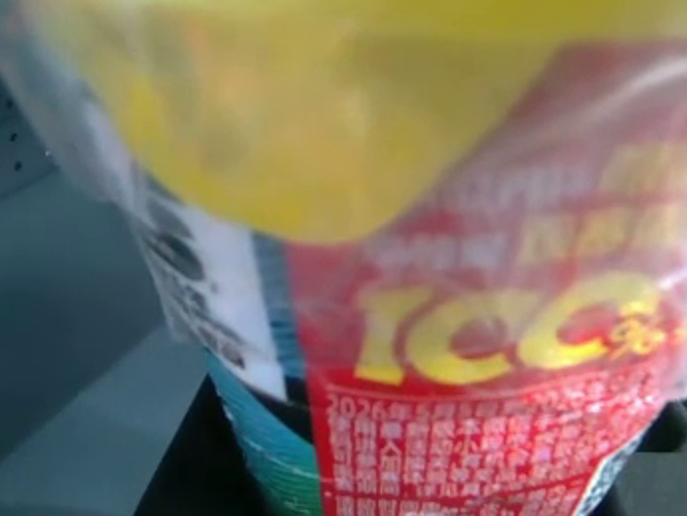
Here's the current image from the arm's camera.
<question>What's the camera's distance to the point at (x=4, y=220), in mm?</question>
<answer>429 mm.</answer>
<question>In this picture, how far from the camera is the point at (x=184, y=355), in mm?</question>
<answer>370 mm.</answer>
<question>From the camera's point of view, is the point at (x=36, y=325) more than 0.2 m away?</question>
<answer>Yep.</answer>
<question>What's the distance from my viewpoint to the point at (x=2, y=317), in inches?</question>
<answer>14.6 in.</answer>
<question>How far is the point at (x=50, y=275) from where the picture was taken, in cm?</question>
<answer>40.0 cm.</answer>
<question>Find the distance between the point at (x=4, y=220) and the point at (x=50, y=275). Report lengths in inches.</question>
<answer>2.5 in.</answer>
